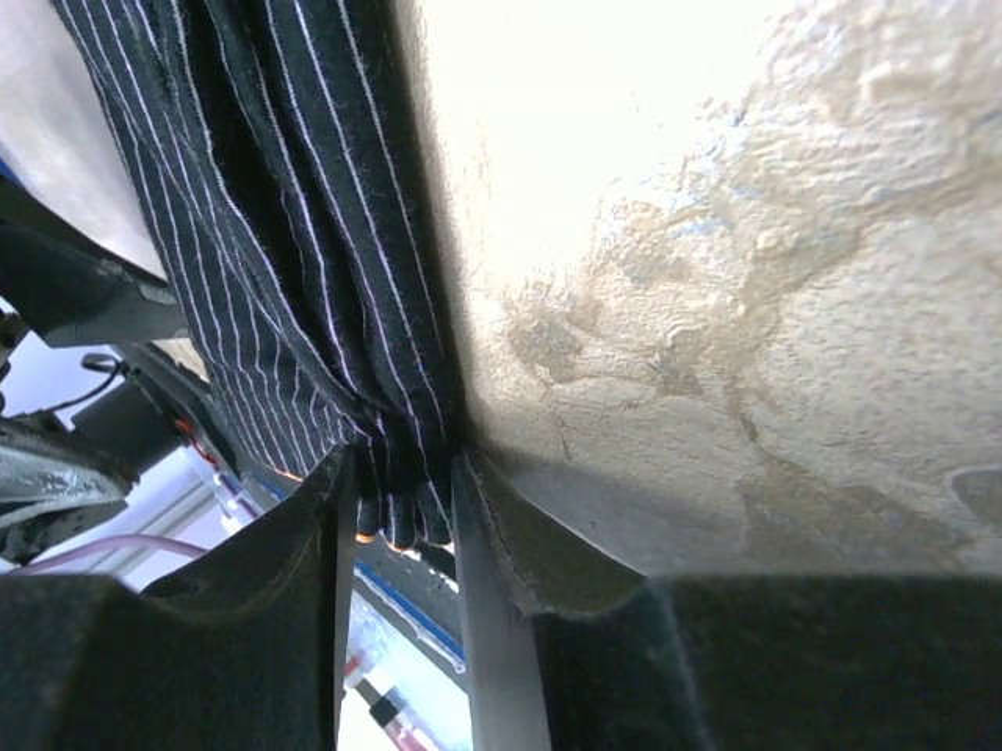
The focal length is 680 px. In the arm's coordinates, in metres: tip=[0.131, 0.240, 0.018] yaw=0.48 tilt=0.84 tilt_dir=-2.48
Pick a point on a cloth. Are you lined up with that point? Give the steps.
Cloth: pixel (251, 89)
Where the gripper would land if it went straight down: (406, 456)
Offset right in the image ≈ -0.036 m
Offset up in the image ≈ 0.071 m
Image right, in the arm's axes = (cos(yaw), sin(yaw)) = (cos(0.48), sin(0.48)) = (0.887, 0.462)
Image up, in the arm's axes = (-sin(yaw), cos(yaw)) = (-0.462, 0.887)
Move = offset right * image right + offset up * image up = -0.036 * (0.887, 0.462) + 0.071 * (-0.462, 0.887) = (-0.065, 0.046) m
Target = tip + move = (0.131, 0.240) + (-0.065, 0.046) = (0.066, 0.286) m
Length of the move = sqrt((-0.065)^2 + 0.046^2) = 0.080 m
Lined up (within 0.02 m)? 0.080 >= 0.02, so no
